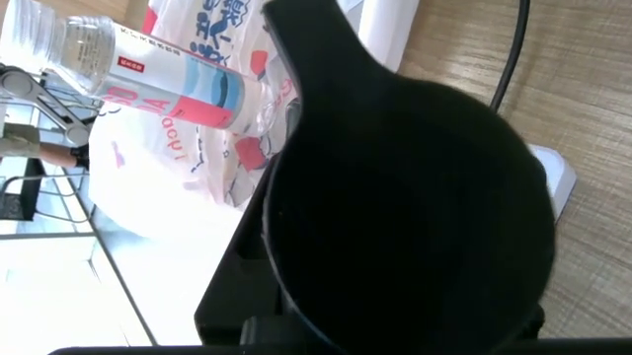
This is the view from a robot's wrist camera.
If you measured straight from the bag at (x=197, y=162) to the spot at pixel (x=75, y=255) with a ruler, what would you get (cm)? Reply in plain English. From the bag at (x=197, y=162) to the spot at pixel (x=75, y=255) it is 265.0 cm.
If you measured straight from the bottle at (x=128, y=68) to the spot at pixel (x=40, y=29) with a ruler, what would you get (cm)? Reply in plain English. From the bottle at (x=128, y=68) to the spot at pixel (x=40, y=29) it is 4.5 cm.
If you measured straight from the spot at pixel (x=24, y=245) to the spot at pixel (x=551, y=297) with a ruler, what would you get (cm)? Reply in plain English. From the spot at pixel (x=24, y=245) to the spot at pixel (x=551, y=297) it is 284.8 cm.
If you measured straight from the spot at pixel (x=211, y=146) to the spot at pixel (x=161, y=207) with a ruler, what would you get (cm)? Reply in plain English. From the spot at pixel (x=211, y=146) to the spot at pixel (x=161, y=207) it is 7.8 cm.
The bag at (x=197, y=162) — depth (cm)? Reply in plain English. Along the camera's viewing axis, the bag at (x=197, y=162) is 33.4 cm out.
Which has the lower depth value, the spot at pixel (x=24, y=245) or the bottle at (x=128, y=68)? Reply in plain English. Weighing the spot at pixel (x=24, y=245) against the bottle at (x=128, y=68) for camera distance, the nearer is the bottle at (x=128, y=68).
